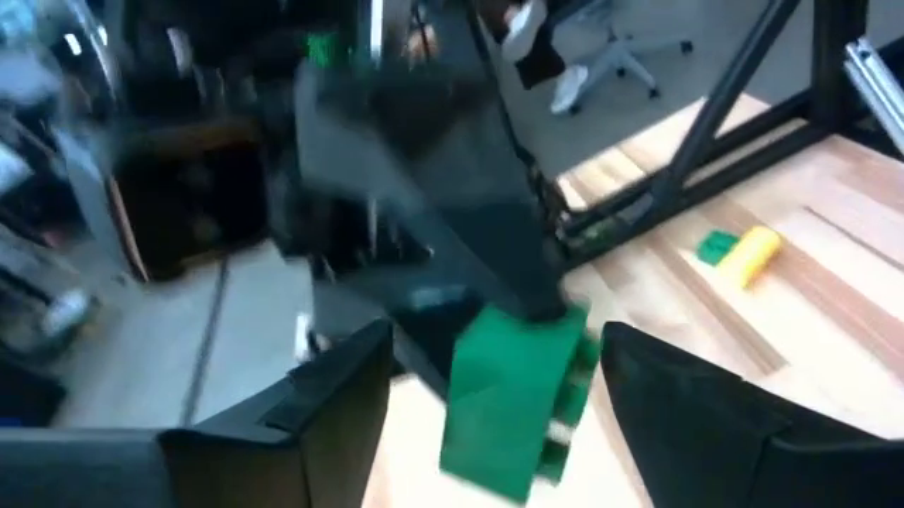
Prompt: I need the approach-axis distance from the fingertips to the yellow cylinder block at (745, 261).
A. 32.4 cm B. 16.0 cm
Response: A. 32.4 cm

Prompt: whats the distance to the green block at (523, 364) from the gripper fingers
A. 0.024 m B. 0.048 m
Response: A. 0.024 m

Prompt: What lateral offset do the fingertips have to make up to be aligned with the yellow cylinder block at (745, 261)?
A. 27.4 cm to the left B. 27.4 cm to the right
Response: B. 27.4 cm to the right

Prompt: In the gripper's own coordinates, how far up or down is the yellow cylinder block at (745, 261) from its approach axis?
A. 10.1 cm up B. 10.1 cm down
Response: B. 10.1 cm down

